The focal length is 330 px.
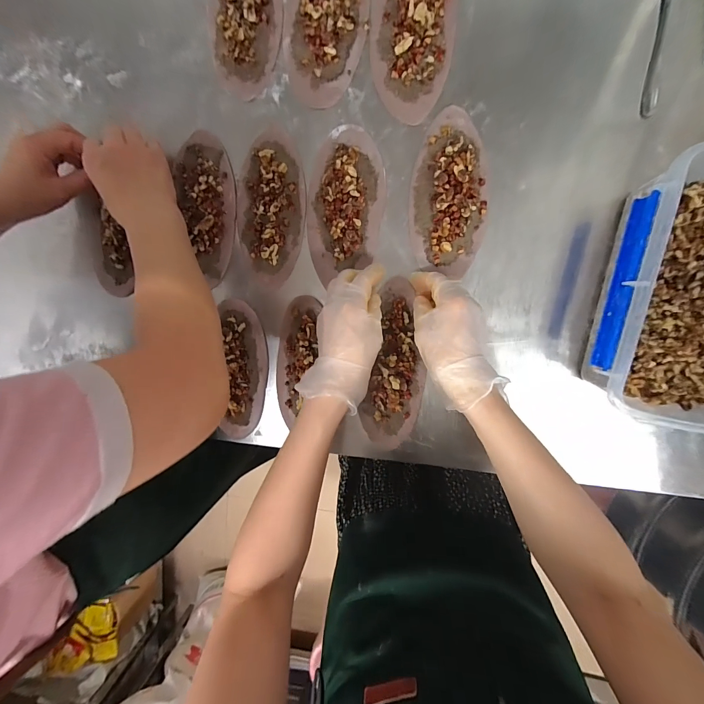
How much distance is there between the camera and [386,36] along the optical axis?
36.4 cm

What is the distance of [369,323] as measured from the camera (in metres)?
0.328

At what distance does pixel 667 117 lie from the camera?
34.7cm

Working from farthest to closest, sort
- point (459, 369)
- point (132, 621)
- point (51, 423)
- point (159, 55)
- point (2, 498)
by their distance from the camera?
point (132, 621) → point (159, 55) → point (459, 369) → point (51, 423) → point (2, 498)

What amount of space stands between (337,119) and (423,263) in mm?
198

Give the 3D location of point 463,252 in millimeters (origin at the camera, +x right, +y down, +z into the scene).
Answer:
(134, -120, 389)

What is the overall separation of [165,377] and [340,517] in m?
0.591

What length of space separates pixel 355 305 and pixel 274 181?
19.5 cm

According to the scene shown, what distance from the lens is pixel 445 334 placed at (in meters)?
0.317

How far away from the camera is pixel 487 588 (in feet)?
1.501

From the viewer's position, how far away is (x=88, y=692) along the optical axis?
100.8 centimetres

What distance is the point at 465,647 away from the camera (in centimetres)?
41.6

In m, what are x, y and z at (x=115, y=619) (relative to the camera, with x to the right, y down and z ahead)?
(-0.782, 0.886, 1.077)

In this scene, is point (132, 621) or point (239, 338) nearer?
point (239, 338)

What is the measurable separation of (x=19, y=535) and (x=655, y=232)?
50.2 cm

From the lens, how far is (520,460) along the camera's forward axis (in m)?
0.299

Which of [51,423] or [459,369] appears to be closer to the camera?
[51,423]

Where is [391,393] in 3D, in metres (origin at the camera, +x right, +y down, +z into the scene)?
(0.050, 0.052, 0.410)

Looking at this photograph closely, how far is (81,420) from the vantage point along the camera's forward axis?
7.33 inches

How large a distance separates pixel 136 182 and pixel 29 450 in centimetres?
30.1

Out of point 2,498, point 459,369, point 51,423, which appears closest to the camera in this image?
point 2,498

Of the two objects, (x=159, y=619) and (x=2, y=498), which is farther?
(x=159, y=619)

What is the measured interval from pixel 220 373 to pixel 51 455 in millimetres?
130
